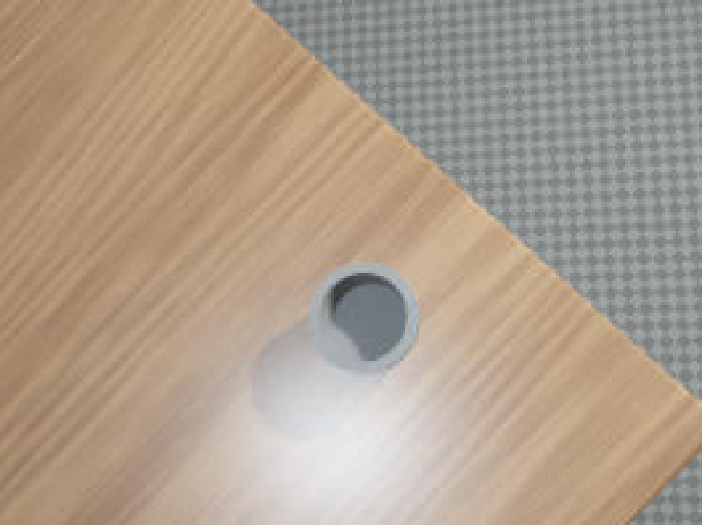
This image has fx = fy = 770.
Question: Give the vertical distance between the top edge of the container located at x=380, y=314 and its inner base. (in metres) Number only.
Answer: 0.02

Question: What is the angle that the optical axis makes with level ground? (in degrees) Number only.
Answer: 75

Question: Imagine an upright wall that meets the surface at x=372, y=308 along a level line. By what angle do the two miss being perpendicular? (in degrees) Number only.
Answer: 0

